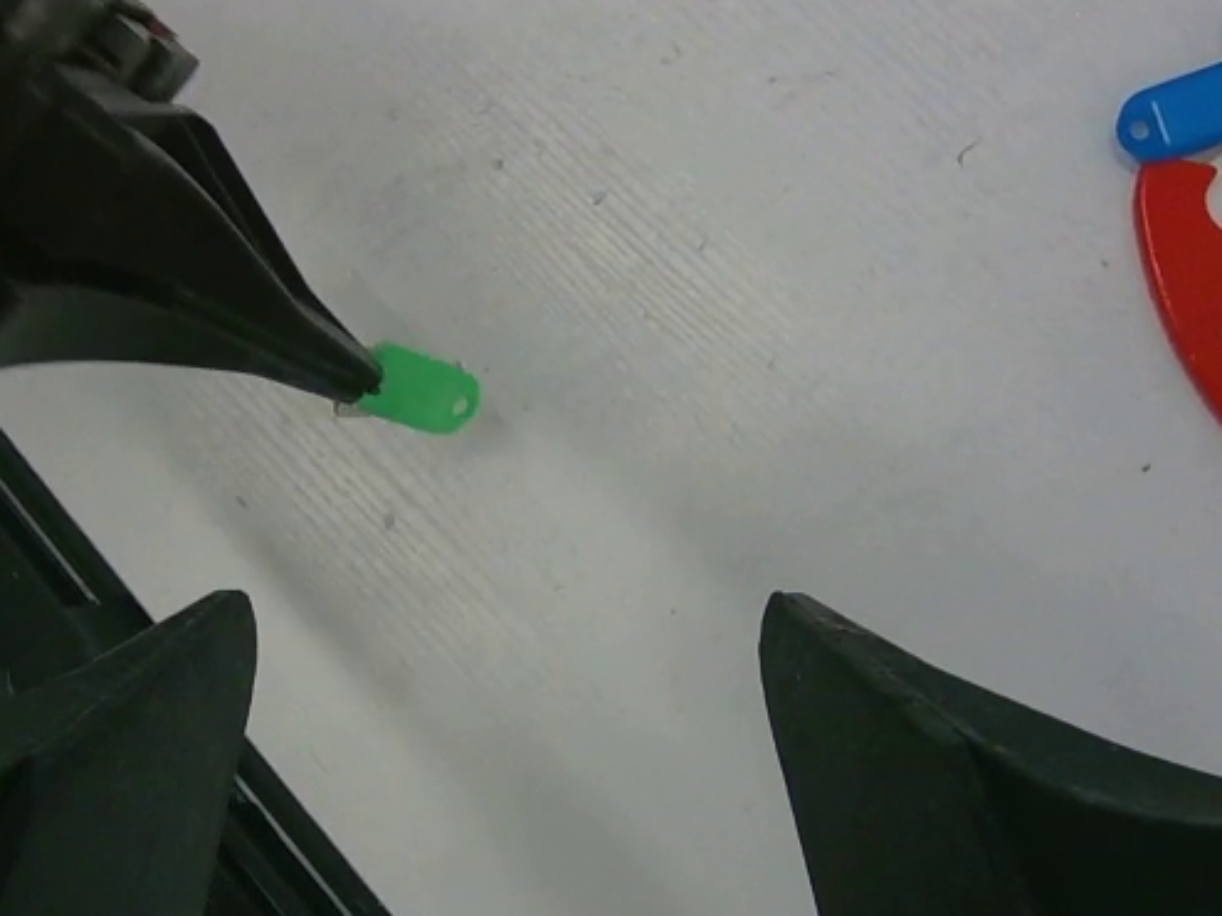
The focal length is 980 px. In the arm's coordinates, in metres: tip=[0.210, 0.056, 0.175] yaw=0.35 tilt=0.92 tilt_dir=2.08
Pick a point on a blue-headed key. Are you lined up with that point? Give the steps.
Blue-headed key: pixel (1201, 112)
Going straight down, the gripper lands at: (620, 568)
Offset right in the image ~ 0.172 m
Offset up in the image ~ 0.137 m
Image right, in the arm's axes = (cos(yaw), sin(yaw)) = (cos(0.35), sin(0.35)) = (0.939, 0.343)
Image up, in the arm's axes = (-sin(yaw), cos(yaw)) = (-0.343, 0.939)
Move = offset right * image right + offset up * image up = 0.172 * (0.939, 0.343) + 0.137 * (-0.343, 0.939) = (0.115, 0.188) m
New position = tip + move = (0.210, 0.056) + (0.115, 0.188) = (0.325, 0.244) m
Length of the move = sqrt(0.115**2 + 0.188**2) = 0.220 m
Lined up (within 0.02 m)? 0.220 >= 0.02, so no
